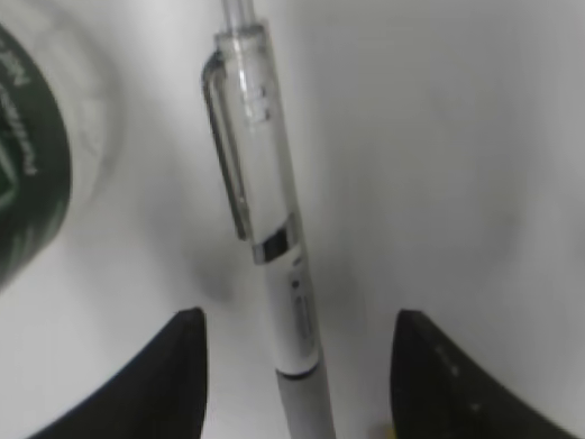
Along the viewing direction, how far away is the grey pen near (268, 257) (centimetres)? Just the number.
13.2
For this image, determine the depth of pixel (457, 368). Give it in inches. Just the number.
3.6
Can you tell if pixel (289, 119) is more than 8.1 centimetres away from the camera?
yes
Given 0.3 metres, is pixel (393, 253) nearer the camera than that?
yes
